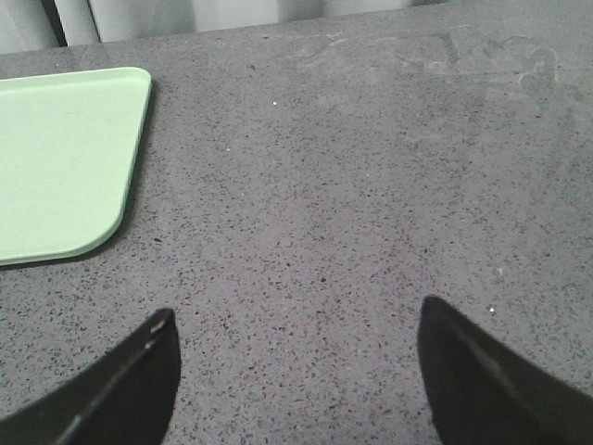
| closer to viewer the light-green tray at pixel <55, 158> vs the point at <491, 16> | The light-green tray at pixel <55, 158>. |
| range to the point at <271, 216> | 34 cm. |
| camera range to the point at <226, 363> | 26 cm. |
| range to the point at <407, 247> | 31 cm. |
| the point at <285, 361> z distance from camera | 26 cm. |
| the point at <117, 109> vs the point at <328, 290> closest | The point at <328, 290>. |
